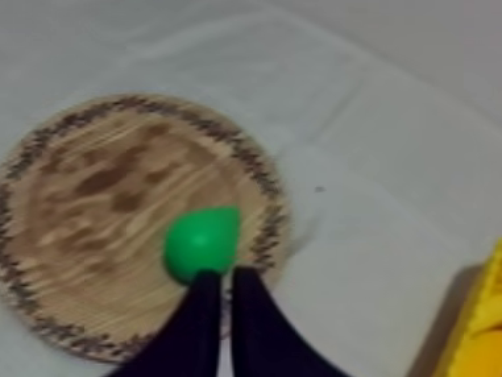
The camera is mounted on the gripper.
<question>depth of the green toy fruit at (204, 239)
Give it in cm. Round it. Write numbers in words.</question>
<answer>forty-two centimetres</answer>
